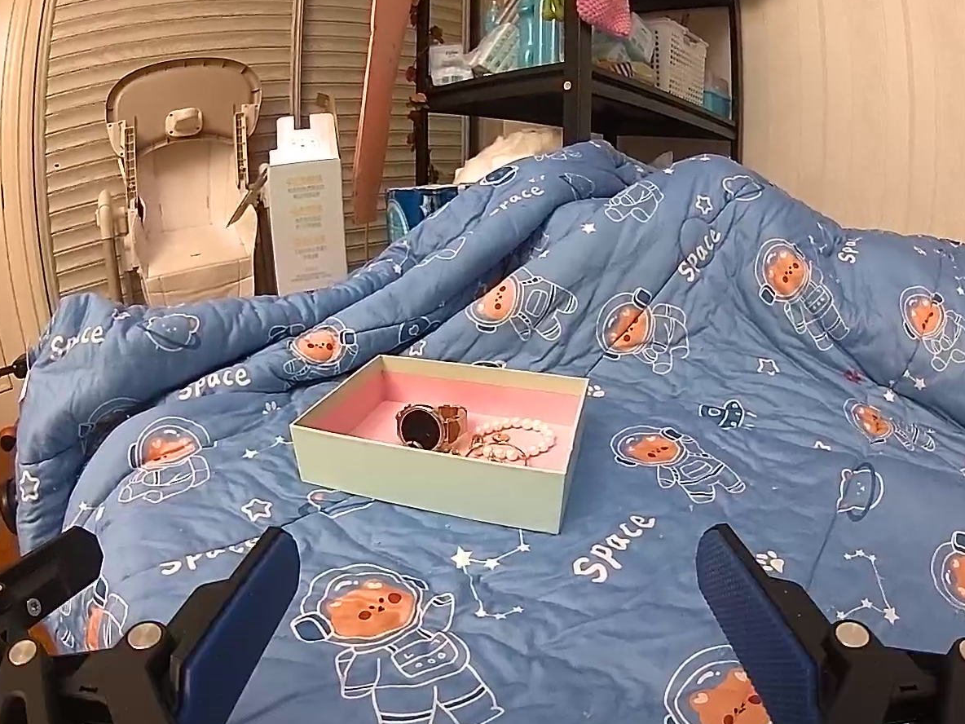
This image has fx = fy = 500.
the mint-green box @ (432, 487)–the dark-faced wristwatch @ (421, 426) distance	7.9 cm
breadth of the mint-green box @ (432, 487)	21.6 cm
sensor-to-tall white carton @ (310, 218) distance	70.5 cm
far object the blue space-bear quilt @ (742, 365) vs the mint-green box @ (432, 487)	the blue space-bear quilt
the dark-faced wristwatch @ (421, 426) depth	39.7 cm
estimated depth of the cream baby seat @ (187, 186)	120.7 cm
